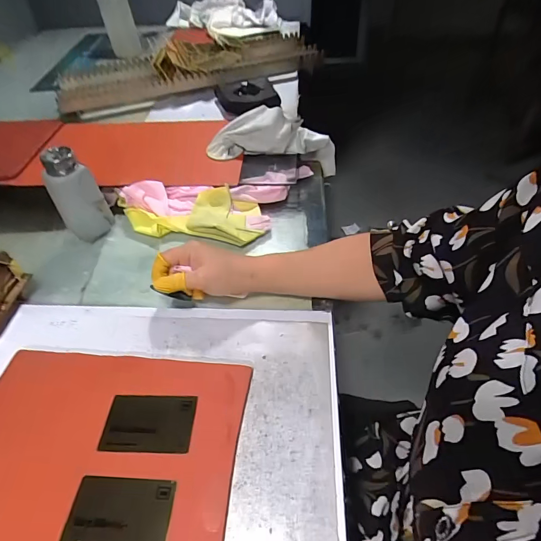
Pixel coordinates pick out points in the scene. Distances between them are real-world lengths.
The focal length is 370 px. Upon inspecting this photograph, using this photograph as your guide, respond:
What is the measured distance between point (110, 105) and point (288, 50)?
0.400m

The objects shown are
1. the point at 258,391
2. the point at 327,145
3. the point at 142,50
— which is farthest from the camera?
the point at 142,50

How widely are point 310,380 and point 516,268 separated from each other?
216 millimetres

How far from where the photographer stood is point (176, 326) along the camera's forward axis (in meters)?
0.434

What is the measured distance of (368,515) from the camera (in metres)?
0.410

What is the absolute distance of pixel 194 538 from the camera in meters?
0.287

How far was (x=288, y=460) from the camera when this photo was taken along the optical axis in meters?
0.329

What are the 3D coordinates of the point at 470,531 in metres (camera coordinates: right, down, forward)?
(0.097, 0.127, 0.181)

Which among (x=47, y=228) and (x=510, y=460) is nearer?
(x=510, y=460)

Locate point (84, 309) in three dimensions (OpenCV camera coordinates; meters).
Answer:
(-0.228, 0.047, 0.455)

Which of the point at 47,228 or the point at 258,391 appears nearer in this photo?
the point at 258,391

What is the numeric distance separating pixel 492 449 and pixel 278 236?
39.6cm

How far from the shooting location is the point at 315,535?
11.42 inches

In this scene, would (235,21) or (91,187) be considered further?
(235,21)

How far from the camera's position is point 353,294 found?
42.8 cm

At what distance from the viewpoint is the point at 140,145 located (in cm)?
81.3

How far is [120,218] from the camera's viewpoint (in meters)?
0.589

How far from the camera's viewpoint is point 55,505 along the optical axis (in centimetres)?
30.9

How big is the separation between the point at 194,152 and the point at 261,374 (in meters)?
0.600

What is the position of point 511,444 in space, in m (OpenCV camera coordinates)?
(0.122, 0.088, 0.187)

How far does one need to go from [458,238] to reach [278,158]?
0.393 m

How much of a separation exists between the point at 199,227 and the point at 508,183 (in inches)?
77.17

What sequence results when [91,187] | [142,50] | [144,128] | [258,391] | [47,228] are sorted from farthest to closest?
1. [142,50]
2. [144,128]
3. [47,228]
4. [91,187]
5. [258,391]
